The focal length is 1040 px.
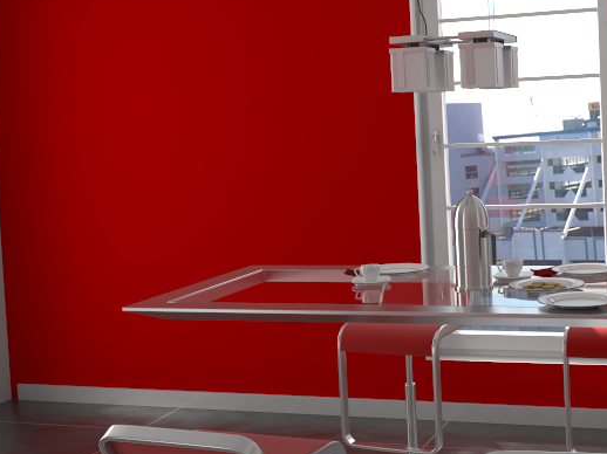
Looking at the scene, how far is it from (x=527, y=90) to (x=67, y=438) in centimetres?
283

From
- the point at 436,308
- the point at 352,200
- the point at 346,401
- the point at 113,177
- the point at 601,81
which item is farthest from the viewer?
the point at 113,177

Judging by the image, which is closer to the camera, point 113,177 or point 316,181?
point 316,181

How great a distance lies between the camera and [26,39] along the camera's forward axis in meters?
5.90

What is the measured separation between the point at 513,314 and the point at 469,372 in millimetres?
2562

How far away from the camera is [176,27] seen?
5.51m

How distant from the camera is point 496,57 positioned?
9.13 feet

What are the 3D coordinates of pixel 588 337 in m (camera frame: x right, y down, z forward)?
(0.98, 0.38, 3.53)

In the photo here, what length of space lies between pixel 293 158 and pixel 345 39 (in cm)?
67

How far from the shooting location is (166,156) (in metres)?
5.62

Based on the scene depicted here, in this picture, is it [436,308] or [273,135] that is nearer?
[436,308]

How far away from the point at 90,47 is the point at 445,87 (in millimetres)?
3172

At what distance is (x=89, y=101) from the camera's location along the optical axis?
578 centimetres

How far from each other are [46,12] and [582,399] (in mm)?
3517

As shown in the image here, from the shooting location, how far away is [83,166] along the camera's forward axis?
5.84 m

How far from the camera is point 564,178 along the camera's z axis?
4893mm

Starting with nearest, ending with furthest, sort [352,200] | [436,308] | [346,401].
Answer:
[436,308] < [346,401] < [352,200]

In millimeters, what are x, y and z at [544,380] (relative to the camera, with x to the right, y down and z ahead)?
(1149, 737, 4919)

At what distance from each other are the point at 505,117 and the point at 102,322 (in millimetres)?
2507

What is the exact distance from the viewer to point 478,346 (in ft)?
16.9

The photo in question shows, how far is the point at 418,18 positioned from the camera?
5.10 metres

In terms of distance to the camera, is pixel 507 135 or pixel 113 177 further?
pixel 113 177

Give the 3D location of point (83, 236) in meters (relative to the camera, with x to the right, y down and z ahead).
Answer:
(-1.20, 0.05, 5.89)
